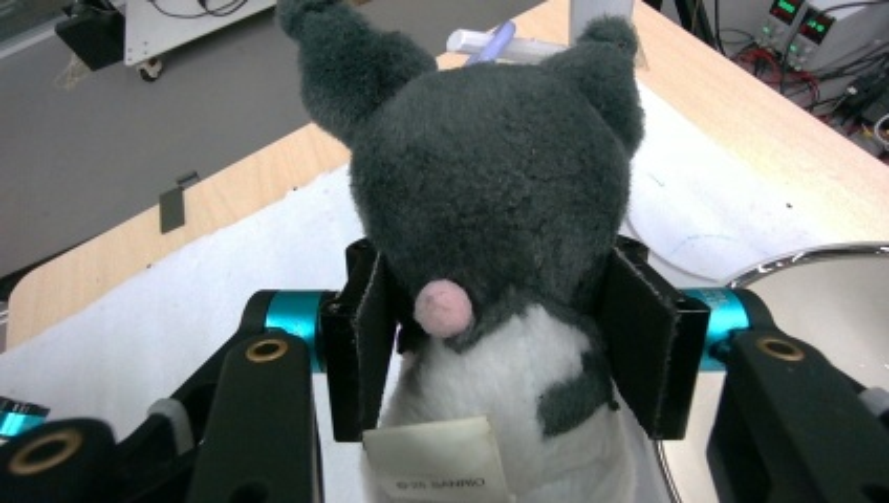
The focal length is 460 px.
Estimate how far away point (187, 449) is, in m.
0.067
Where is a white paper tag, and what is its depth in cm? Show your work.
Pixel: (439, 462)
Edge pixels: (370, 460), (500, 460)
Span in the image = 500 - 370 = 130 px
Physical span ≈ 2.2 cm
Distance from the camera = focal length × physical span / span in the image = 460 × 2.2 / 130 = 7.8 cm
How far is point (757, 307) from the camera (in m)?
0.080
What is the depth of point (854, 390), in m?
0.061
